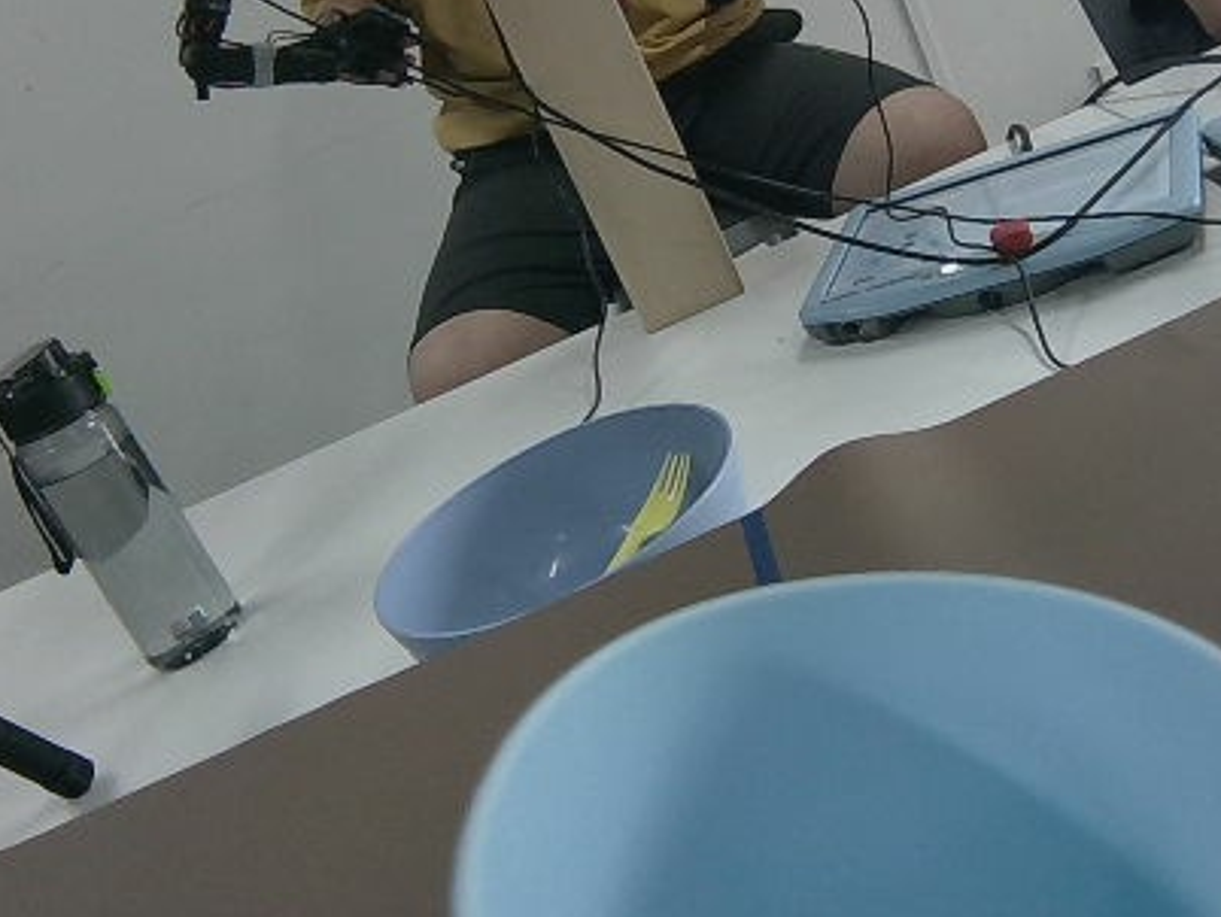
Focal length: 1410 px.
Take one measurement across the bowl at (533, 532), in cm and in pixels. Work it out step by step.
True span ≈ 19.3 cm
Opposite edges: (373, 601), (730, 438)
Span in the image = sqrt((730 - 373)^2 + (601 - 438)^2) = 392 px
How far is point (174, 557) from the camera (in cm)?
95.1
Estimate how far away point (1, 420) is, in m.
0.90
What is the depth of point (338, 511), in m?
1.11
